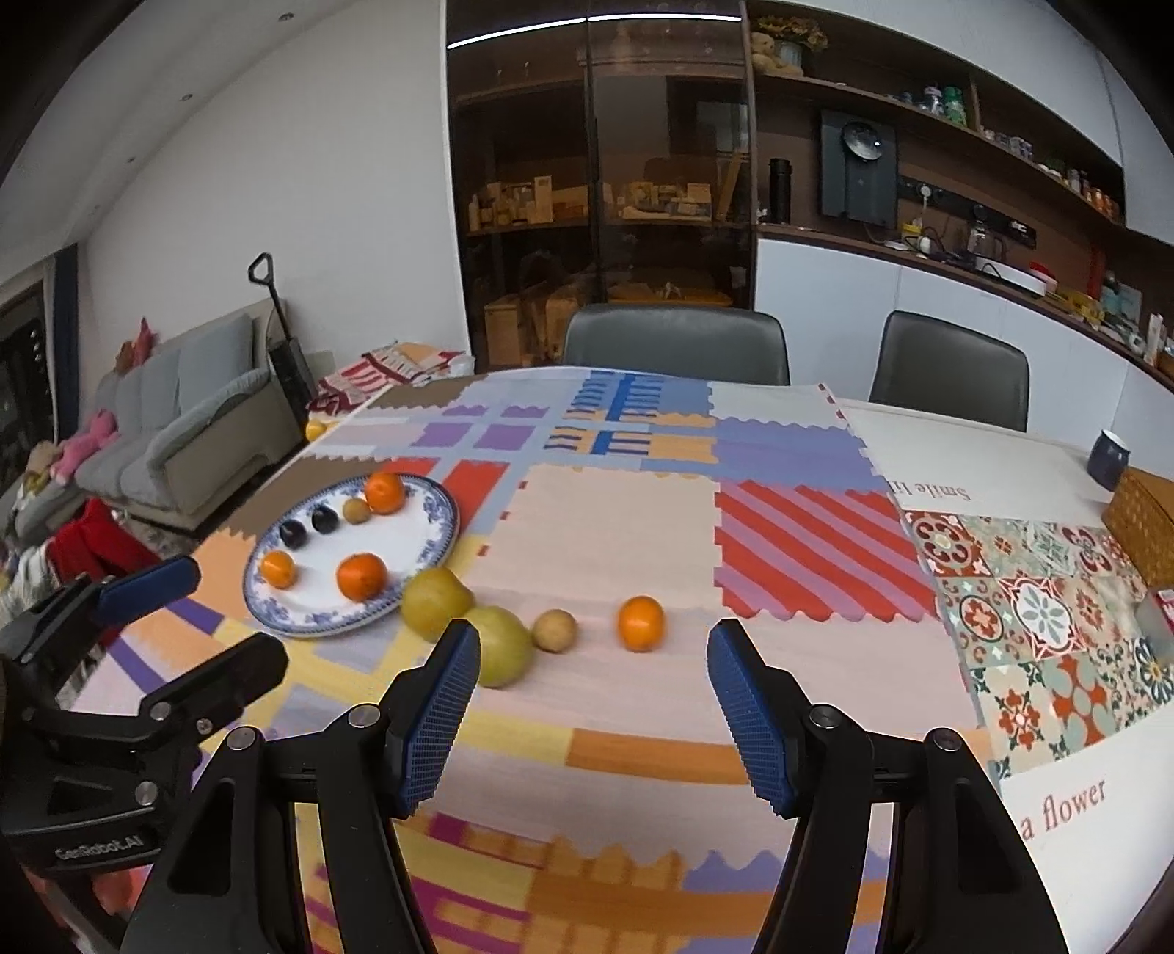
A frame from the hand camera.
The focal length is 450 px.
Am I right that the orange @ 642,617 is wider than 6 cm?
nope
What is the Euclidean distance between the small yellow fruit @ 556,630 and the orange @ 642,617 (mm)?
Just about 53 mm.
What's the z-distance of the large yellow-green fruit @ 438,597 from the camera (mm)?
268 mm, roughly.
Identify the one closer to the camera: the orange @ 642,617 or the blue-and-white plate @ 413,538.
I'd say the orange.
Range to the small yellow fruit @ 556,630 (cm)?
Approximately 27.0 cm.
